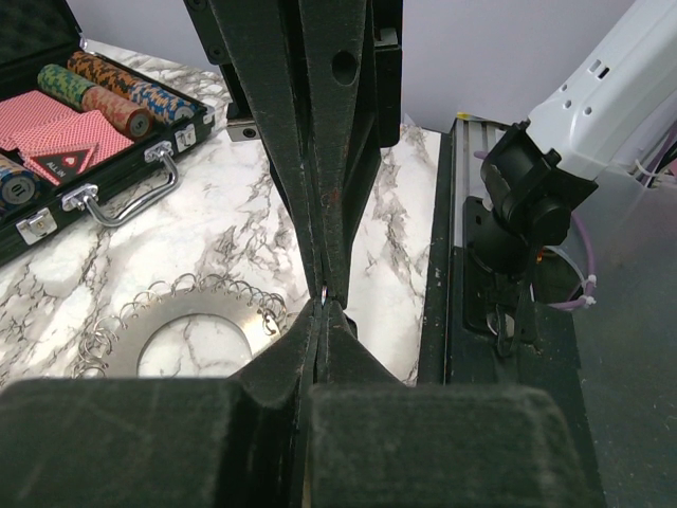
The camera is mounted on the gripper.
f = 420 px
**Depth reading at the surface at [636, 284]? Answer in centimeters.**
47.5 cm or so.

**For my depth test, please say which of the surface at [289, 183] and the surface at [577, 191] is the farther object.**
That would be the surface at [577, 191].

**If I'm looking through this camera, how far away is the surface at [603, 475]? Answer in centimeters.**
Roughly 32.2 cm from the viewpoint.

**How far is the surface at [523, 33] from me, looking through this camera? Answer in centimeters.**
56.0 cm from the camera.

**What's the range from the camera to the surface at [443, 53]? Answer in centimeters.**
The camera is 60.0 cm from the surface at [443, 53].

